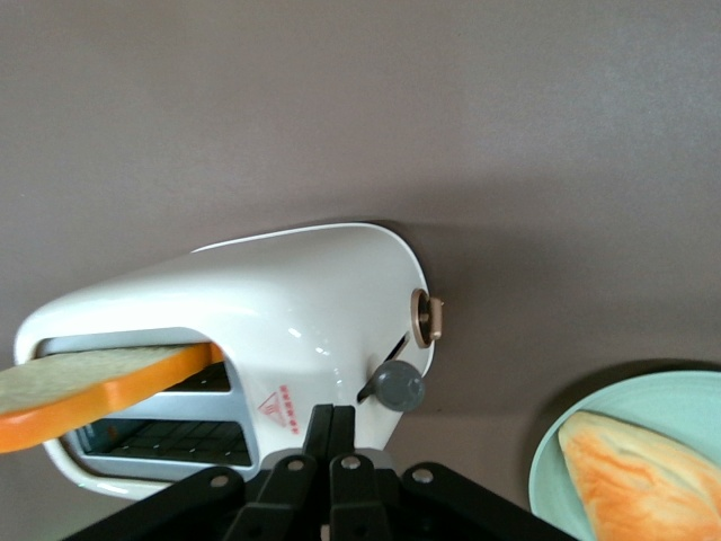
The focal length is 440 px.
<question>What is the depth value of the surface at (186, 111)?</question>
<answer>0.361 m</answer>
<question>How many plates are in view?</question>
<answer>One plate.</answer>
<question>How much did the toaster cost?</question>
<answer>I can't tell what the toaster cost from the photo.</answer>
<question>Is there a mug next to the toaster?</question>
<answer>No, there is no mug next to the toaster.</answer>
